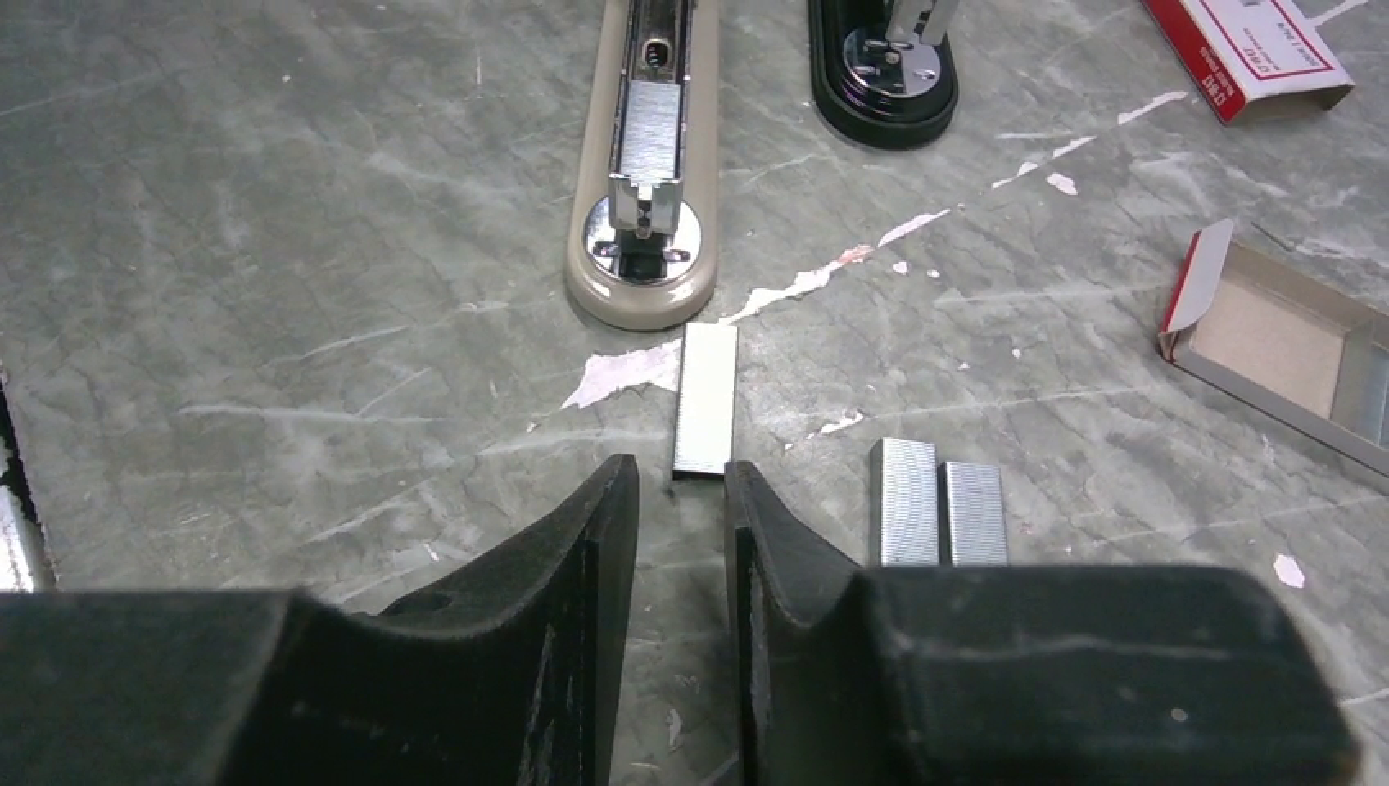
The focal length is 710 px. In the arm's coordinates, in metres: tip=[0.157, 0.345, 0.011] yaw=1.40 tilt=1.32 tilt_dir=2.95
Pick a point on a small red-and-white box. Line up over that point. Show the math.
Small red-and-white box: pixel (1265, 69)
Spot straight below the gripper: (678, 486)
Offset right in the image ≈ 0.173 m
Offset up in the image ≈ 0.129 m
Image right, in the arm's axes = (cos(yaw), sin(yaw)) = (cos(1.40), sin(1.40)) = (0.170, 0.985)
Image up, in the arm's axes = (-sin(yaw), cos(yaw)) = (-0.985, 0.170)
Move = offset right * image right + offset up * image up = 0.173 * (0.170, 0.985) + 0.129 * (-0.985, 0.170) = (-0.098, 0.192) m
Goal = tip + move = (0.157, 0.345) + (-0.098, 0.192) = (0.059, 0.537) m
Length of the move = sqrt((-0.098)^2 + 0.192^2) = 0.216 m
Lined up already (within 0.02 m)? 0.216 >= 0.02, so no
